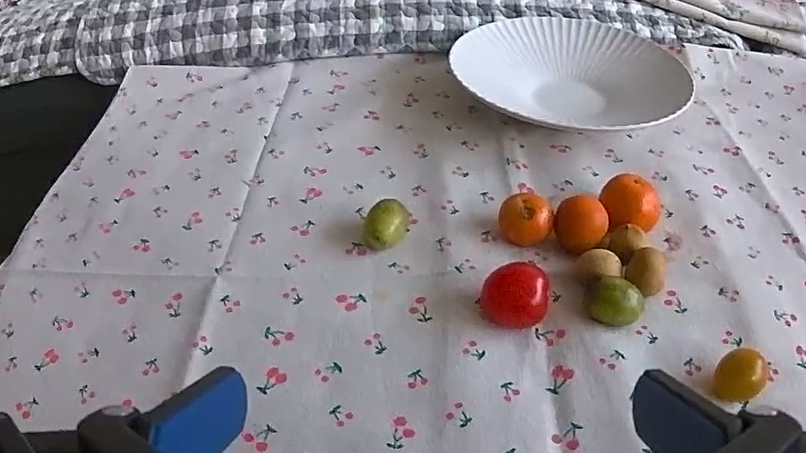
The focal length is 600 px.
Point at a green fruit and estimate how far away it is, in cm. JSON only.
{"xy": [614, 301], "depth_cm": 31.5}
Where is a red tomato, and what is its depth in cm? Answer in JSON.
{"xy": [516, 289], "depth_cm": 31.8}
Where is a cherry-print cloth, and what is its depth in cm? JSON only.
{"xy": [197, 239], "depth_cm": 38.4}
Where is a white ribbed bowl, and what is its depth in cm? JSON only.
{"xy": [565, 73], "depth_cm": 53.8}
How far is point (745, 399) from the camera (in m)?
0.28
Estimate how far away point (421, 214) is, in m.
0.40
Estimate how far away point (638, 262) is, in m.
0.34
